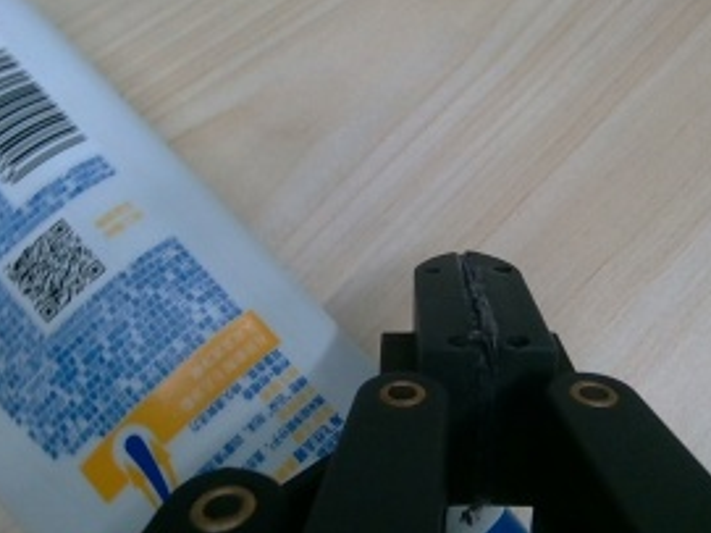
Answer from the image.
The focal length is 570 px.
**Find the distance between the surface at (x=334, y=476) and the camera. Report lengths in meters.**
approx. 0.058 m

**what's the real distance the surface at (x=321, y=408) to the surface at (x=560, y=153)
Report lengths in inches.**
approx. 3.8 in

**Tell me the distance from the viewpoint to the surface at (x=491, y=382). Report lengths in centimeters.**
approx. 7.7 cm

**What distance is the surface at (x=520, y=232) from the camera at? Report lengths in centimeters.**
approx. 14.0 cm

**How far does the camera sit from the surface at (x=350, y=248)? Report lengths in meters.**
approx. 0.137 m

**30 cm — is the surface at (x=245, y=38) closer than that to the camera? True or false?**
true

